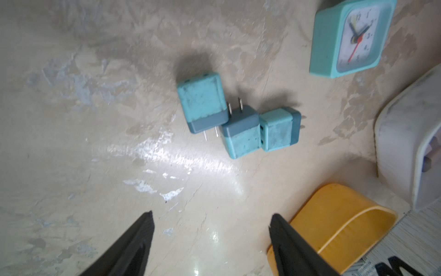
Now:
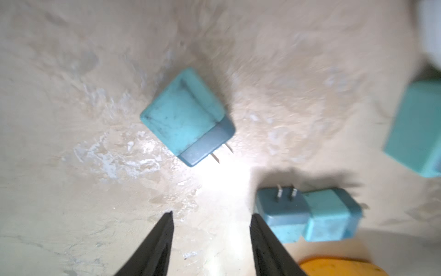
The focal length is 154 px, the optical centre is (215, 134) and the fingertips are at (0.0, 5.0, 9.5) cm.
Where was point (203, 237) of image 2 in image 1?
[181, 172]
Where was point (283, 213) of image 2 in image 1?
[240, 120]
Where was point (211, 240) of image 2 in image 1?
[189, 175]
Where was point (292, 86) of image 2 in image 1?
[241, 7]
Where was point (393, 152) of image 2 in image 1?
[314, 68]
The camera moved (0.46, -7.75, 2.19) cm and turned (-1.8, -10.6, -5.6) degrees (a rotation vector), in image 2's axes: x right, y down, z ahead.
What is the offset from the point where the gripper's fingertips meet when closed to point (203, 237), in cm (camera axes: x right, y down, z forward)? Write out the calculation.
Match in image 1: (181, 172)
Lens distortion: small
Without the rotation = (181, 172) rotated by (1.8, 10.6, 5.6) degrees = (207, 164)
Shift in y = 164 - 237 = -73 px
Pixels from centre = 164 - 134 = 30 px
Depth = (focal length × move down - pixels from centre × move ahead) / shift = (154 × (-7.75) - 30 × 2.19) / (-73) = (-1193.5 - 65.7) / (-73) = -1259.2 / (-73) = 17.2 cm
Right of the camera ≈ -1.4 cm
Down from the camera ≈ 10.6 cm
Offset = (right, down, depth) - fingertips = (-1.4, 10.6, 17.2) - (0.0, 5.0, 9.5) = (-1.4, 5.6, 7.7) cm
Would the fingertips close on that exact spot? no
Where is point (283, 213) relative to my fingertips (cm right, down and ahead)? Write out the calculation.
Match in image 1: (240, 120)
Lens distortion: small
Without the rotation = (240, 120) rotated by (1.8, 10.6, 5.6) degrees = (272, 118)
Shift in y = 118 - 213 = -95 px
Pixels from centre = 118 - 134 = -16 px
Depth = (focal length × move down - pixels from centre × move ahead) / shift = (154 × (-7.75) - (-16) × 2.19) / (-95) = (-1193.5 - (-35.04)) / (-95) = -1158.46 / (-95) = 12.2 cm
Right of the camera ≈ 5.4 cm
Down from the camera ≈ 5.8 cm
Offset = (right, down, depth) - fingertips = (5.4, 5.8, 12.2) - (0.0, 5.0, 9.5) = (5.4, 0.8, 2.7) cm
Would the fingertips close on that exact spot? no
